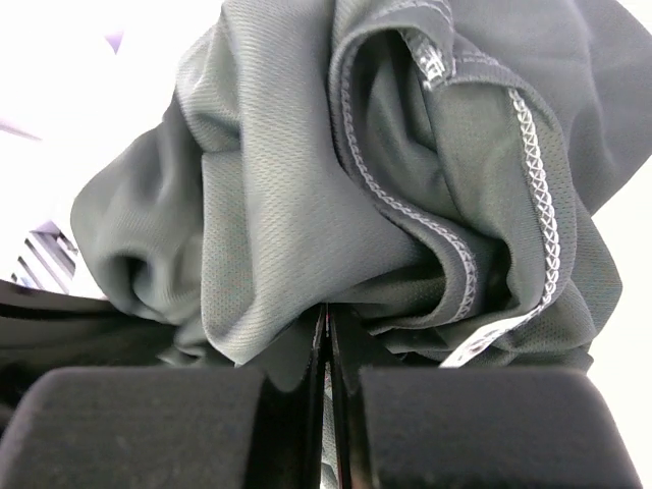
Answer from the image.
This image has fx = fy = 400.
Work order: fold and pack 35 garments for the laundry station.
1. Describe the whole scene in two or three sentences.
A crumpled grey textile with a fine mesh-like texture and light seam stitching fills most of the view. Two dark gripper fingers come in from the bottom edge and pinch the material between them. The background is very bright and mostly washed out to white, with a few faint purplish marks at the left.
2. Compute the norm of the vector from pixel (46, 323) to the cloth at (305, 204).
about 0.141 m
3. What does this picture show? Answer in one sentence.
A gripper is holding a bunched-up piece of dark grey fabric with pale stitching against a bright background.
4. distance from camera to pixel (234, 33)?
about 0.106 m
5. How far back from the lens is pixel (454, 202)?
about 0.127 m
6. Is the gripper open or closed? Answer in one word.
Closed
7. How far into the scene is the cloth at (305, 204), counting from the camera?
about 0.105 m
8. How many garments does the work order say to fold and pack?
35 garments
